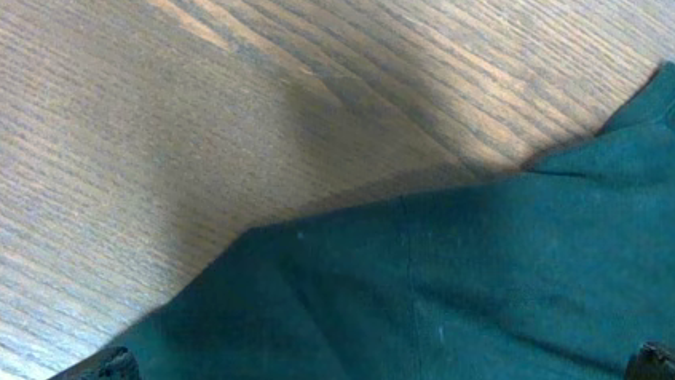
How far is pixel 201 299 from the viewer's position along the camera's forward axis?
0.743 ft

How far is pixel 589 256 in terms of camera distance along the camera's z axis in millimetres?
277

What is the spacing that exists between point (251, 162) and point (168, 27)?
0.249 ft

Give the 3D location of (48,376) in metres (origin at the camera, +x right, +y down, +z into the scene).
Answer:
(-0.110, 0.071, 0.207)

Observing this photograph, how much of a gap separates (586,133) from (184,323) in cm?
24.3

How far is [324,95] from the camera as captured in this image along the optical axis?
264 millimetres

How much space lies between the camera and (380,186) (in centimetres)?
25.9

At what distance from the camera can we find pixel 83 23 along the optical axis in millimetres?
245

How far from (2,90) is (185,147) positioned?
3.02 inches

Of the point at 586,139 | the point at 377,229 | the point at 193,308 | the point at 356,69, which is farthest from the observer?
the point at 586,139

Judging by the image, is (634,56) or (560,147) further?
(634,56)

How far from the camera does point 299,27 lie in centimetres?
27.0

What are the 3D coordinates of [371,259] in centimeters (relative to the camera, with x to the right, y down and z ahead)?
(1.6, 3.3, 24.7)

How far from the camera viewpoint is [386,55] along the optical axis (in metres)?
0.279

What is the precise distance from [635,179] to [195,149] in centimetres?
25.1

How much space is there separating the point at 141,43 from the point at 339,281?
0.144m

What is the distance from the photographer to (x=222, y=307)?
22.7cm

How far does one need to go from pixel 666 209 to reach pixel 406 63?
7.21 inches

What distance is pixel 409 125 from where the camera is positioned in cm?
27.1

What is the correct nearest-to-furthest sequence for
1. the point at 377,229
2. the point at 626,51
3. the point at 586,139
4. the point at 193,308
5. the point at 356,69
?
the point at 193,308
the point at 377,229
the point at 356,69
the point at 586,139
the point at 626,51

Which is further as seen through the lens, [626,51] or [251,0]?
[626,51]

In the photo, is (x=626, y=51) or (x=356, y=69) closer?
(x=356, y=69)

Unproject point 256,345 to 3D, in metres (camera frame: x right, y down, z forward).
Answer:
(-0.034, 0.067, 0.227)
